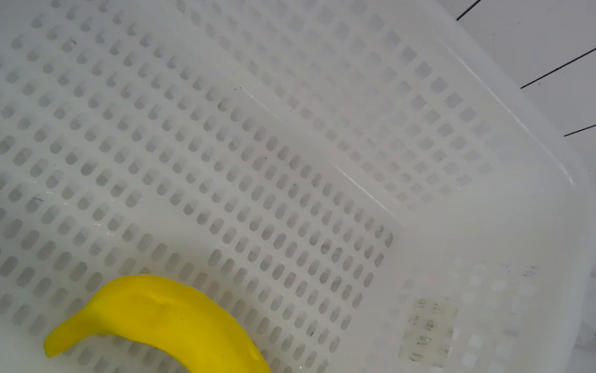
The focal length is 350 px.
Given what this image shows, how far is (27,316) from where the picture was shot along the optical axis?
0.170 meters

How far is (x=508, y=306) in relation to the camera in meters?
0.183

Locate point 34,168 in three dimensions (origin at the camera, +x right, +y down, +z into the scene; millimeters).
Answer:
(-140, -8, 183)

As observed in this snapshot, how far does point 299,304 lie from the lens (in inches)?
8.76

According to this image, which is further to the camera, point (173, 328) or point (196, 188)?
point (196, 188)

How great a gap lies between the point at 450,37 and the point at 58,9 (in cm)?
20.6

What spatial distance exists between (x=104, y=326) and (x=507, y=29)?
358mm

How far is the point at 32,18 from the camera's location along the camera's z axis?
0.641ft

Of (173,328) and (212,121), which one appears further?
(212,121)

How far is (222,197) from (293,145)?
0.186 ft

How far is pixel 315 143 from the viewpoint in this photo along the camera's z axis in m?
0.240

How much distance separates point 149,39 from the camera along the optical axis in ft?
0.713

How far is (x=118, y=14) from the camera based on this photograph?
0.213 metres

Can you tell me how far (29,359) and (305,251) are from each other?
162mm

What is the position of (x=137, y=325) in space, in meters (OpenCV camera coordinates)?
(-0.075, 0.061, 0.156)

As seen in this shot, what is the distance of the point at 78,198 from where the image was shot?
0.187 m

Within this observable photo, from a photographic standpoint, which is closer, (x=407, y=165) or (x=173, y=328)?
(x=173, y=328)
